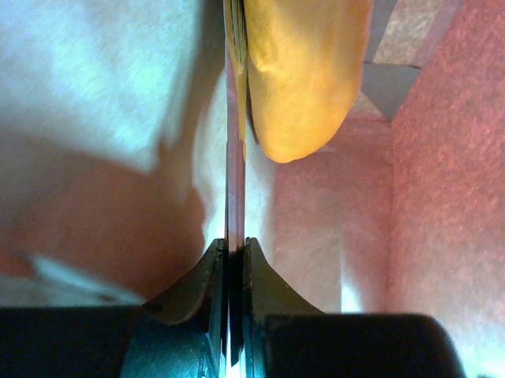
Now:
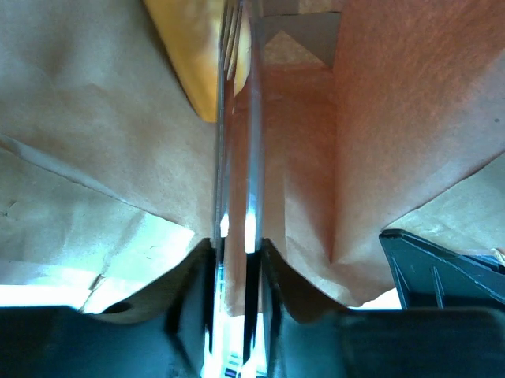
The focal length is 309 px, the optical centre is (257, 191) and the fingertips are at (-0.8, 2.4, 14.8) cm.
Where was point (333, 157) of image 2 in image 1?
[388, 229]
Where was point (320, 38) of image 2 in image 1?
[388, 90]
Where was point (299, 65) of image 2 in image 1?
[355, 113]
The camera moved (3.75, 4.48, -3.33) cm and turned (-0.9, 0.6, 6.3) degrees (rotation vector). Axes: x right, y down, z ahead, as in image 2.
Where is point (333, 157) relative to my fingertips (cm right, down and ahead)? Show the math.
Match in image 1: (388, 229)
Lens distortion: small
Without the rotation = (388, 229) rotated by (0.9, -0.6, -6.3) degrees = (387, 210)
Parallax in x = 387 - 333 = 54 px
Pixels from centre = 387 - 257 = 130 px
Depth = (focal length × move right - pixels from centre × move ahead) / parallax = (309 × 3.75 - 130 × (-3.33)) / 54 = (1158.75 - (-432.9)) / 54 = 1591.65 / 54 = 29.5 cm
Right of the camera = (x - centre x) × depth / focal length = (333 - 257) × 29.5 / 309 = 7.3 cm
Down from the camera = (y - centre y) × depth / focal length = (157 - 191) × 29.5 / 309 = -3.2 cm
Offset = (right, down, depth) - fingertips = (7.3, -3.2, 29.5) - (-0.8, 2.4, 14.8) = (8.1, -5.6, 14.7) cm
Would closing now pinch that exact spot? no
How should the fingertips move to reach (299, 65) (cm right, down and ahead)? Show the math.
Match in image 1: (355, 113)
Lens distortion: small
Without the rotation = (355, 113) rotated by (0.9, -0.6, -6.3) degrees = (342, 98)
Parallax in x = 342 - 299 = 43 px
Pixels from centre = 342 - 257 = 85 px
Depth = (focal length × move right - pixels from centre × move ahead) / parallax = (309 × 3.75 - 85 × (-3.33)) / 43 = (1158.75 - (-283.05)) / 43 = 1441.8 / 43 = 33.5 cm
Right of the camera = (x - centre x) × depth / focal length = (299 - 257) × 33.5 / 309 = 4.6 cm
Down from the camera = (y - centre y) × depth / focal length = (65 - 191) × 33.5 / 309 = -13.7 cm
Offset = (right, down, depth) - fingertips = (4.6, -13.7, 33.5) - (-0.8, 2.4, 14.8) = (5.4, -16.1, 18.7) cm
Would closing now pinch that exact spot? no
